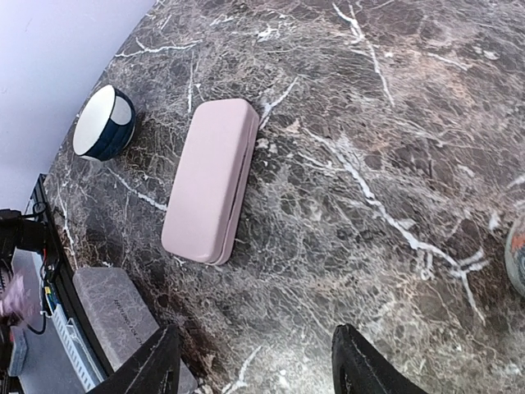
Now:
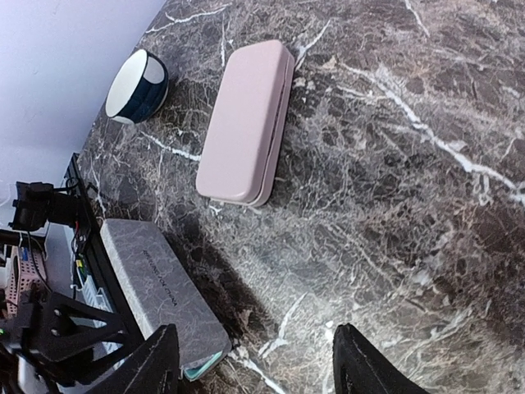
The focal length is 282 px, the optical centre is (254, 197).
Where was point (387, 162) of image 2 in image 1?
[339, 235]
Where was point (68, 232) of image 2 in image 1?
[36, 257]
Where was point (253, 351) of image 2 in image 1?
[216, 390]
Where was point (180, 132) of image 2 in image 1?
[146, 177]
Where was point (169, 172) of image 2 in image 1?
[135, 216]
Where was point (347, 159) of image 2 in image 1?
[302, 229]
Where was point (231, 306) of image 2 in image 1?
[196, 350]
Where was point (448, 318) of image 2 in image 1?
hidden
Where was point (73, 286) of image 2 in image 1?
[42, 312]
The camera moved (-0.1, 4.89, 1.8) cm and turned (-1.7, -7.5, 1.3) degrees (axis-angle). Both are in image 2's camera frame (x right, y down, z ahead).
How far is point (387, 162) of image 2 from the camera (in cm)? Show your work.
In image 1: (339, 235)
Lens distortion: too large to triangulate
Depth by eye ≈ 19.3 cm
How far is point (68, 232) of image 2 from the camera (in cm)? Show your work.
In image 1: (36, 257)
Lens distortion: too large to triangulate
Depth by eye ≈ 53.4 cm
